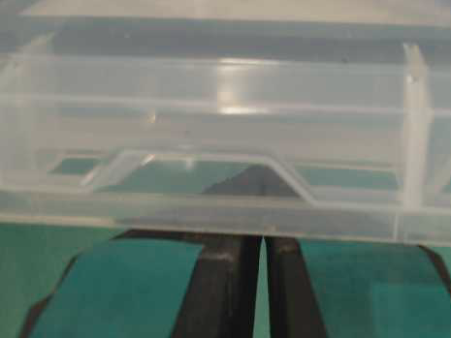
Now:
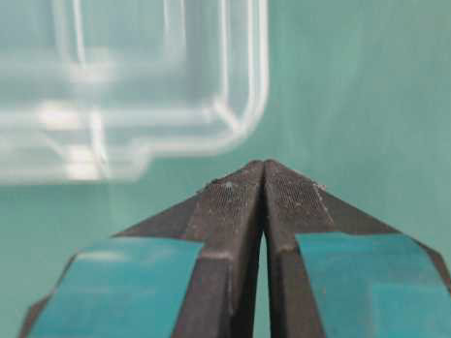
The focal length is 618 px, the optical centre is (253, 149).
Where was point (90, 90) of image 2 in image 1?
out of view
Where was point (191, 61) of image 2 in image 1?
out of view
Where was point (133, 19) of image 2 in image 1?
out of view
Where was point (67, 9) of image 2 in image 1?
out of view
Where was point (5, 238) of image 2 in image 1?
out of view
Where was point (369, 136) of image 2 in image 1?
out of view
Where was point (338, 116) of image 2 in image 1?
out of view
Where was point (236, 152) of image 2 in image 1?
out of view
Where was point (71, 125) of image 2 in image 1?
out of view
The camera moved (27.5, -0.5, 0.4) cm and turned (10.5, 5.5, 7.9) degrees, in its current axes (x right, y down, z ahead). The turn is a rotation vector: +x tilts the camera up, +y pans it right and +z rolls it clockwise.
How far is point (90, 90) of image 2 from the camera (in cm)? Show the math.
In image 1: out of view, so can't triangulate
Estimated depth ≈ 27.3 cm
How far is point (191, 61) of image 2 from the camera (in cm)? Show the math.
In image 1: out of view, so can't triangulate
Estimated depth ≈ 27.2 cm
